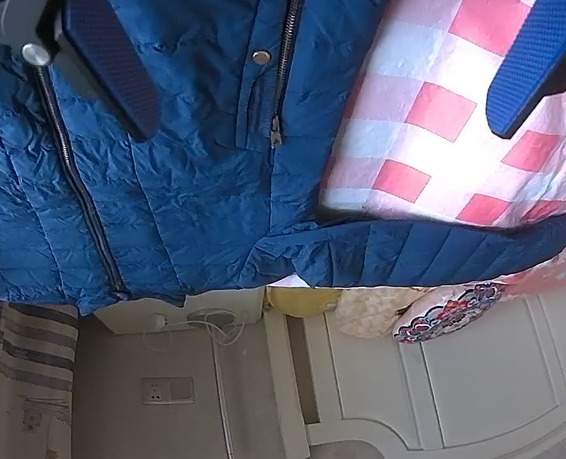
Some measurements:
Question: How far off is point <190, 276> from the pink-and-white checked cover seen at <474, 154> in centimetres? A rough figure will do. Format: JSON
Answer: {"result_cm": 41}

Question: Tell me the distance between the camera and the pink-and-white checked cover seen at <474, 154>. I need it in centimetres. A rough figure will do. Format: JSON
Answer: {"result_cm": 37}

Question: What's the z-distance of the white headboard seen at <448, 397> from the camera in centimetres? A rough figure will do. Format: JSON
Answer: {"result_cm": 116}

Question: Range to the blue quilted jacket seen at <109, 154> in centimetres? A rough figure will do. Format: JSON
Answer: {"result_cm": 33}

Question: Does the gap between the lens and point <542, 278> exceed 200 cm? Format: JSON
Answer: {"result": false}

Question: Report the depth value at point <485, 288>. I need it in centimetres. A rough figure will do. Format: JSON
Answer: {"result_cm": 99}

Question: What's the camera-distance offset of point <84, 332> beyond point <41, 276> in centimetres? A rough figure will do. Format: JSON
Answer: {"result_cm": 72}

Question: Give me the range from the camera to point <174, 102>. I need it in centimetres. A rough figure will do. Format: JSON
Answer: {"result_cm": 29}

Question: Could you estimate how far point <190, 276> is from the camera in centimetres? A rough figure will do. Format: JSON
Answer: {"result_cm": 57}

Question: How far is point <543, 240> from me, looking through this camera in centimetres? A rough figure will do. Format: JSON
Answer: {"result_cm": 50}

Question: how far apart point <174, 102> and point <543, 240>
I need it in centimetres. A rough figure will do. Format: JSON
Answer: {"result_cm": 53}

